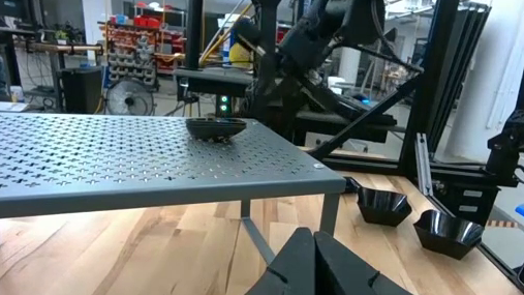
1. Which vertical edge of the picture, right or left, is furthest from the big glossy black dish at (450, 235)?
left
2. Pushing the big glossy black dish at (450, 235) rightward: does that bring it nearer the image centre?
no
